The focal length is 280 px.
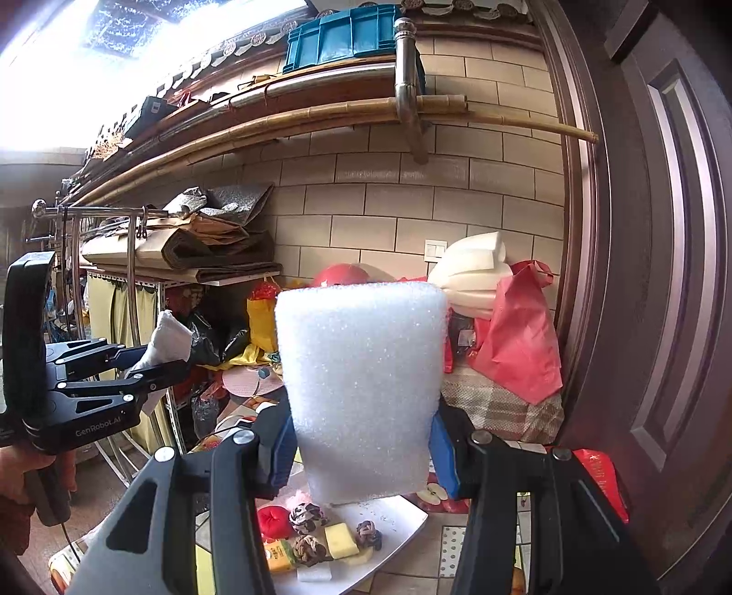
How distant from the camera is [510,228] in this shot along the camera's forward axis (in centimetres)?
94.4

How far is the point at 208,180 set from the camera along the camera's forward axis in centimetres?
128.4

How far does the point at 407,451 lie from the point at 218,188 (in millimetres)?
1544

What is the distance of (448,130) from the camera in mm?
931

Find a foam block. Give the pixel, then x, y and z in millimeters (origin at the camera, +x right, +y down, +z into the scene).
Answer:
(361,389), at (-1, 24, 81)

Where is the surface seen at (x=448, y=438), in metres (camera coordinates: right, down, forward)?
(0.027, 0.040, 0.079)

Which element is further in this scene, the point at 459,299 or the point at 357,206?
the point at 357,206

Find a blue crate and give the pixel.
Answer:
(341, 36)

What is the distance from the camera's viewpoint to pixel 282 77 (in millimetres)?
594

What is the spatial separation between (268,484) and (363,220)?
1.117 metres

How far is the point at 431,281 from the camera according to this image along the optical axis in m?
0.850

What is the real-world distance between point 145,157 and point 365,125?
105.5 cm

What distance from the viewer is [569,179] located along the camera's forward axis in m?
0.692

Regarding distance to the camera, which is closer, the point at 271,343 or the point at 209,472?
the point at 209,472

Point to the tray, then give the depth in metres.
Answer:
(403, 522), 0.416 metres

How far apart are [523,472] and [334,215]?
3.838 feet

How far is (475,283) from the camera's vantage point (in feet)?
2.519

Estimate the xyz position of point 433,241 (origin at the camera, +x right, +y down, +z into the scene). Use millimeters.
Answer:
(271, -261, 1042)

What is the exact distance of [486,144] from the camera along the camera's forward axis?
0.901 metres

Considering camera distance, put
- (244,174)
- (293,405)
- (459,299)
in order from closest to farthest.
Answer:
(293,405) < (459,299) < (244,174)
